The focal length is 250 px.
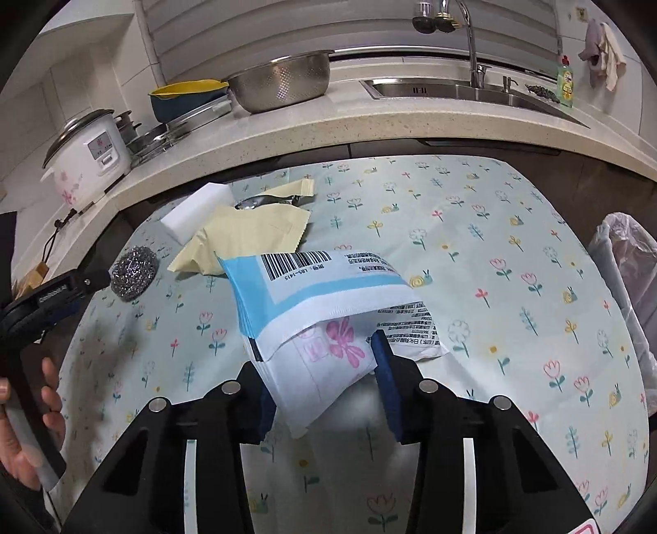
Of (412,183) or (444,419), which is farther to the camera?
(412,183)

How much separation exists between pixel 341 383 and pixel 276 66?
0.544 m

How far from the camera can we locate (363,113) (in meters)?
0.301

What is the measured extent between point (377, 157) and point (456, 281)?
0.241 m

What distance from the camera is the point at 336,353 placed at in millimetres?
96

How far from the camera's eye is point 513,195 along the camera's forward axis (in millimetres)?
233

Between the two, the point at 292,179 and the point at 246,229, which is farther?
the point at 292,179

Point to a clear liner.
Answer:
(628,271)

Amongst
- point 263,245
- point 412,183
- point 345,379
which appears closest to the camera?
point 345,379

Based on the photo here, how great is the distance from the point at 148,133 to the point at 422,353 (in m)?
0.953

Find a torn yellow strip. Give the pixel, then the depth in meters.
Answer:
(292, 189), 0.268 meters

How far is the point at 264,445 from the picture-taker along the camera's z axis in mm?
125

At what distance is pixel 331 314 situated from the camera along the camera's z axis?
0.094 m

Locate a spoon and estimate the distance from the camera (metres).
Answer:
(263, 201), 0.245 metres

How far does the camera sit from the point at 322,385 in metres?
0.091

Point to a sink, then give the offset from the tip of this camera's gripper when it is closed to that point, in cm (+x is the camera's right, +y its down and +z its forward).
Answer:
(472, 93), offset (45.8, -62.5, 43.3)

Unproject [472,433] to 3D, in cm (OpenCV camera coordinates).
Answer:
(4.7, 5.2, 6.3)

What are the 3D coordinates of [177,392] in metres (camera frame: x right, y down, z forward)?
(-0.118, 0.090, 0.156)

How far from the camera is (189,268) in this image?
0.234 metres

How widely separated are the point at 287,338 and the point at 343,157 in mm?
343

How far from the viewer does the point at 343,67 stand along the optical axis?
0.633 m
